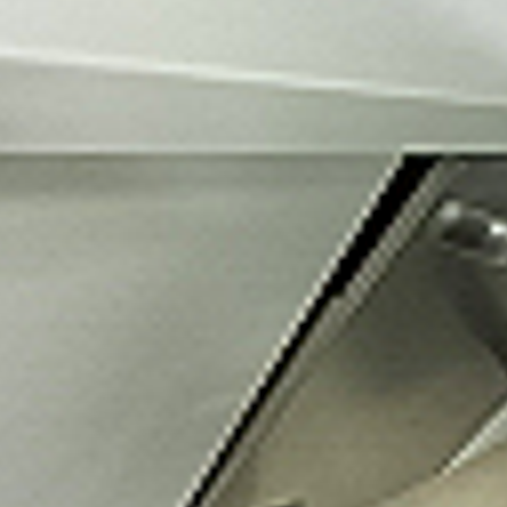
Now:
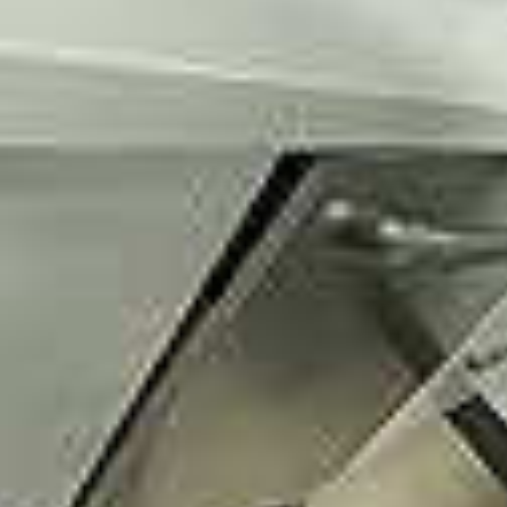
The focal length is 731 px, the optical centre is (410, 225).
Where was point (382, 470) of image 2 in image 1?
[478, 473]
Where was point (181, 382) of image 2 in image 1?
[304, 369]
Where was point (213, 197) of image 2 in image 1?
[338, 199]
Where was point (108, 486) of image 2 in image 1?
[234, 466]
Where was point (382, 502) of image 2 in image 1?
[478, 504]
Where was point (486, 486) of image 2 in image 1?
out of view
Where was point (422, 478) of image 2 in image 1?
out of view
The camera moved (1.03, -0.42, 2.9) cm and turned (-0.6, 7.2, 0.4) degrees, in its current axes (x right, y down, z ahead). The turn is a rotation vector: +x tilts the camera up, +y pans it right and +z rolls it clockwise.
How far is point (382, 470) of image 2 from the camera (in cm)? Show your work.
Same point in image 1: (478, 473)
Lens distortion: small
With the camera's turn undone = (478, 473) rotated by (0.6, -7.2, -0.4) degrees = (388, 463)
Shift in y = 463 - 470 = -7 px, too small to triangulate
Estimated depth ≈ 142.8 cm
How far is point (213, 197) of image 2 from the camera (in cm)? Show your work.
Same point in image 1: (338, 199)
Lens distortion: small
With the camera's turn undone = (338, 199) rotated by (0.6, -7.2, -0.4) degrees = (243, 192)
Shift in x = 243 - 213 = 30 px
Pixels from centre = 243 - 410 = -167 px
Depth = (focal length · move right - pixels from centre · move ahead) / shift = (731 · 1.03 - (-167) · 2.9) / 30 = (752.93 - (-484.3)) / 30 = 1237.23 / 30 = 41.2 cm
